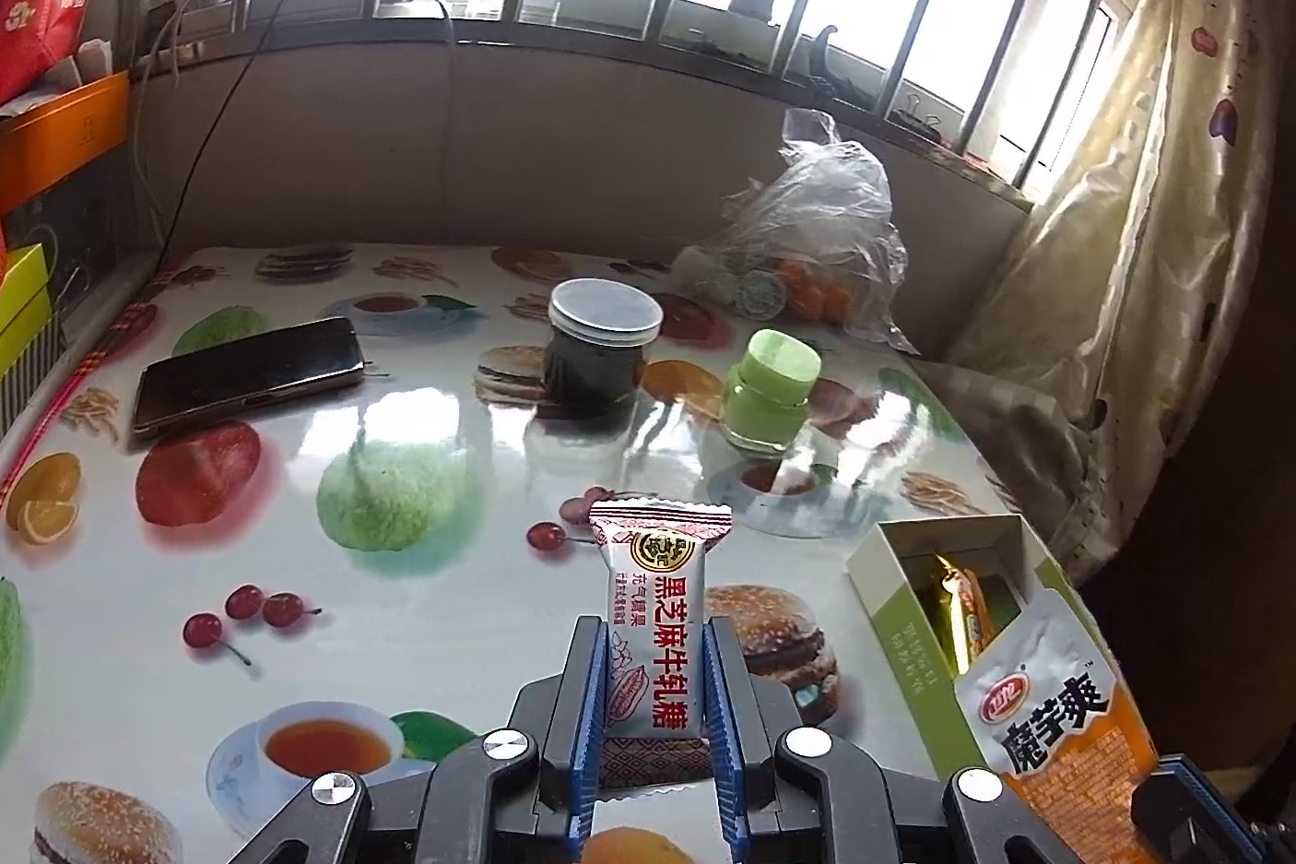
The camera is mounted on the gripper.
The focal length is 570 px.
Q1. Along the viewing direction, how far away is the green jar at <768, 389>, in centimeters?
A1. 33.2 cm

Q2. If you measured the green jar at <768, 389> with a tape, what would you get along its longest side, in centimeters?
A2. 7.9 cm

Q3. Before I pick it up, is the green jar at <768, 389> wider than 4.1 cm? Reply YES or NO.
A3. YES

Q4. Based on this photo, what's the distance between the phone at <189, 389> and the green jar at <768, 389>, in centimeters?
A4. 36.4 cm

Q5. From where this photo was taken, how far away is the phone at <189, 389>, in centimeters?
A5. 26.3 cm

